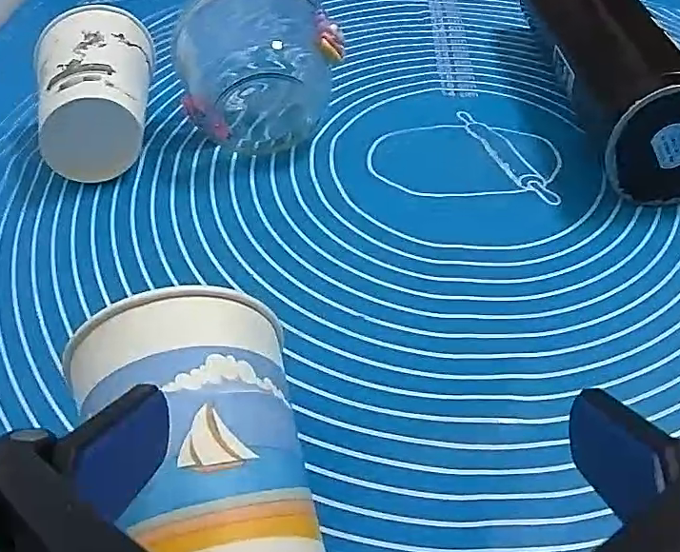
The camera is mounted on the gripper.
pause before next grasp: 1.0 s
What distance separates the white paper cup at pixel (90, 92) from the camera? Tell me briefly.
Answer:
I'd say 30.1 cm.
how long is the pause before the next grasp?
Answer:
1.0 s
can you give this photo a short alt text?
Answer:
cups, a glass jar and a dark cylinder on a blue mat
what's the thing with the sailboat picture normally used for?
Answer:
it's used for holding drinks.
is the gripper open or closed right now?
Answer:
it's open
